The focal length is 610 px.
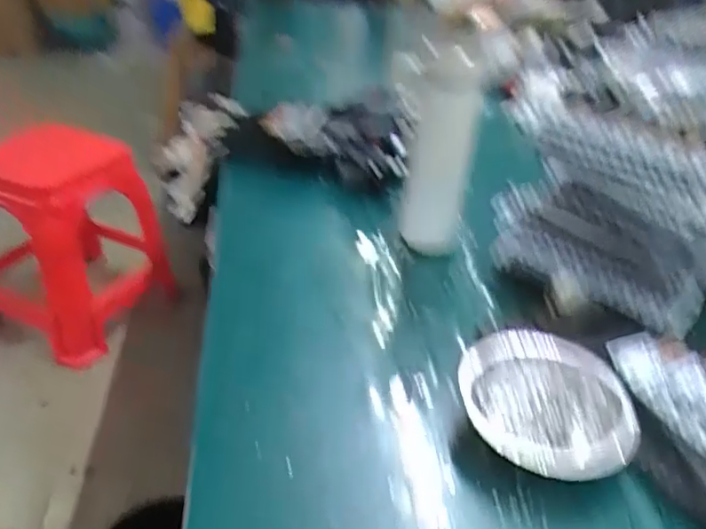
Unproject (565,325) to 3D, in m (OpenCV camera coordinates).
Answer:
(0.211, 0.060, 0.604)

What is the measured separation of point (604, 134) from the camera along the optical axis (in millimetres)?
545

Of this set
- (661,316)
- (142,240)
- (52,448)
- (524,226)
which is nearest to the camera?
(661,316)

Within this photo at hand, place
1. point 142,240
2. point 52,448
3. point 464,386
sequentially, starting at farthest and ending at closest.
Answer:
1. point 142,240
2. point 52,448
3. point 464,386

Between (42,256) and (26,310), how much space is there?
161 mm

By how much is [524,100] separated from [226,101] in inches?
19.58

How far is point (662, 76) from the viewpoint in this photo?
2.851ft

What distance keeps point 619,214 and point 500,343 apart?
182 millimetres

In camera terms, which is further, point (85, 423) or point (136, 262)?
point (136, 262)

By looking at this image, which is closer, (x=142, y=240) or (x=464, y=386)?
(x=464, y=386)

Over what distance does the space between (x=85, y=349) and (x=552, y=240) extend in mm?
1220

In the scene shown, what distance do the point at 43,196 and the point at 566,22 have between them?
3.814 feet

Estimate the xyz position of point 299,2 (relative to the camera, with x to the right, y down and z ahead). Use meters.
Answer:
(-0.108, -0.534, 1.244)

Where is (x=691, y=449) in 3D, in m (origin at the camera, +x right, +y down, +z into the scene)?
(0.239, 0.131, 0.429)

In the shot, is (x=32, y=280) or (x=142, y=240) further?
(x=142, y=240)

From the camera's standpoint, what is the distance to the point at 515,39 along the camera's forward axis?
1.08m

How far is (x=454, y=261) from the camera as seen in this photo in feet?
2.29

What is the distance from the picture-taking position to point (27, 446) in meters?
1.41

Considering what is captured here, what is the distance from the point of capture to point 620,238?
1.914ft

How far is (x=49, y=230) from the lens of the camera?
1.39 metres

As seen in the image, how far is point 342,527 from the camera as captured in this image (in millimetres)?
645

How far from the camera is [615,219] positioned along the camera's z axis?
1.918 ft

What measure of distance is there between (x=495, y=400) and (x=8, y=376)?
1353 mm
